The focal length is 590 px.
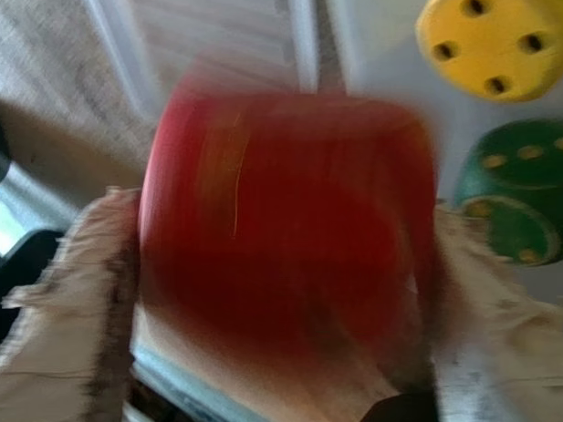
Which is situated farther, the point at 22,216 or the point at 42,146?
the point at 22,216

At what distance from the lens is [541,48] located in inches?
8.17

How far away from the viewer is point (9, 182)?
1070 millimetres

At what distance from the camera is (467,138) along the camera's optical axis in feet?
1.043

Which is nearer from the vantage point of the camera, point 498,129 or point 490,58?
point 490,58

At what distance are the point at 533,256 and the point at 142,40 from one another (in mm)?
320

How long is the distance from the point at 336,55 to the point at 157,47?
0.166 meters

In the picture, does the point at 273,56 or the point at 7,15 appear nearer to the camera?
the point at 273,56

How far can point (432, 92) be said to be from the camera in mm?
317

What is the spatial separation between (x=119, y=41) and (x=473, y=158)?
312 millimetres

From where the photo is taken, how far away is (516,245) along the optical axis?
271mm

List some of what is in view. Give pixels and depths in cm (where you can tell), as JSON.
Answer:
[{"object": "yellow die", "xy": [505, 23], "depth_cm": 20.7}, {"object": "red die", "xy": [286, 205]}]

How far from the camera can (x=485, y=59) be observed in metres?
0.219

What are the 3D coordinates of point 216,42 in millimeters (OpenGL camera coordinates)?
(-45, 112, -402)

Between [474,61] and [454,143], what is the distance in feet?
0.347

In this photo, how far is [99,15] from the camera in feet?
1.532

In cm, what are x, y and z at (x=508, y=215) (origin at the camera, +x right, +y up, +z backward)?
(9.7, -0.3, -26.5)

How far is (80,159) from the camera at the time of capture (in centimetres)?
73.8
